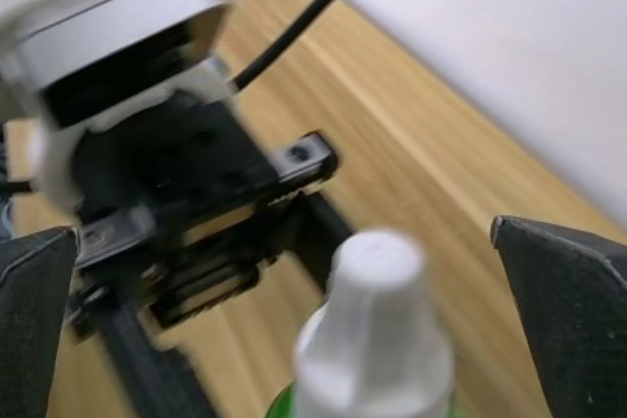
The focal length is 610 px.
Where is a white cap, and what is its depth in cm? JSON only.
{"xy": [372, 352], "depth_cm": 8.9}
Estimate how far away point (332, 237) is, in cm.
16.2
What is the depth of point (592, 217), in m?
0.297
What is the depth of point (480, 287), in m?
0.279
